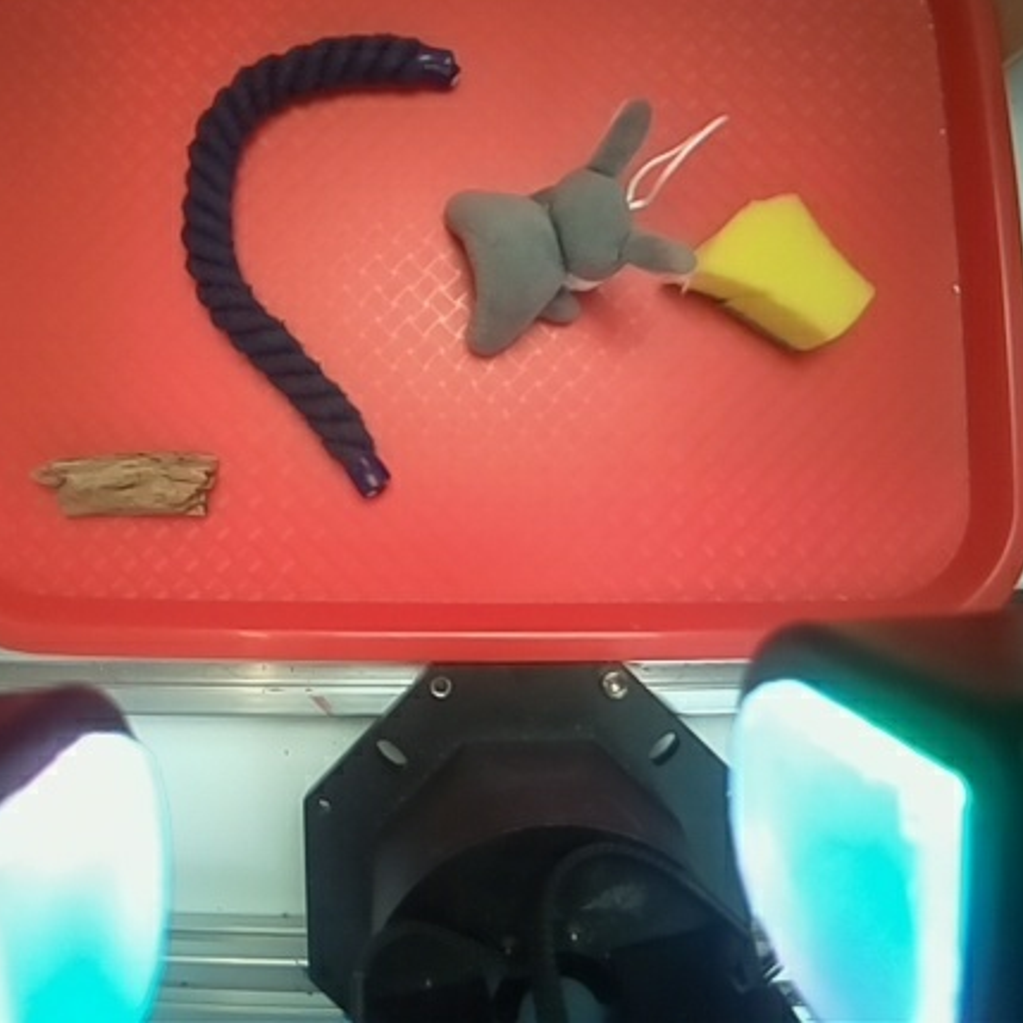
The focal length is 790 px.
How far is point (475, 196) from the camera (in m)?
0.265
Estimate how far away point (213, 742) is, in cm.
27.7
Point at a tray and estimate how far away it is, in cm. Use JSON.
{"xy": [735, 475], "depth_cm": 28.1}
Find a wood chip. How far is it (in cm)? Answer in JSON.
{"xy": [127, 485], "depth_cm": 26.4}
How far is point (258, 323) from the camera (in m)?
0.269
